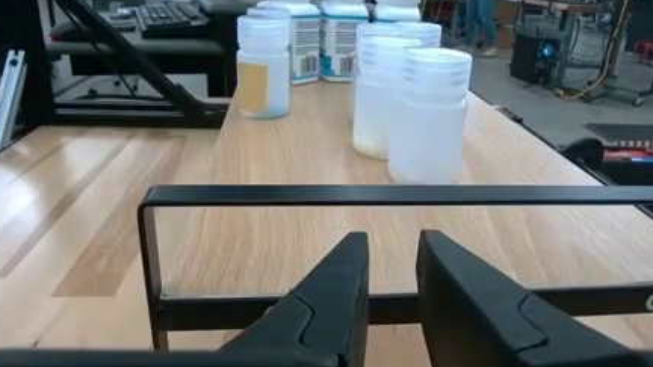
**the depth at the spot at (652, 117)? Answer in meters.**
3.208 meters

**Checking: how far is the spot at (528, 109) from my camera right now? Answer in meters.**
3.302 meters

**What's the depth of the spot at (498, 307) in this frame? Answer in meters.**
0.068 meters

**Say the depth of the spot at (24, 259). Answer in meters.**
0.451 meters

**Find the distance between the spot at (162, 123) and the camera. Answer in meters.**
0.814 meters

**Ranking the spot at (603, 340) and the spot at (534, 74) by distance from the camera, which comes out farther?**
the spot at (534, 74)

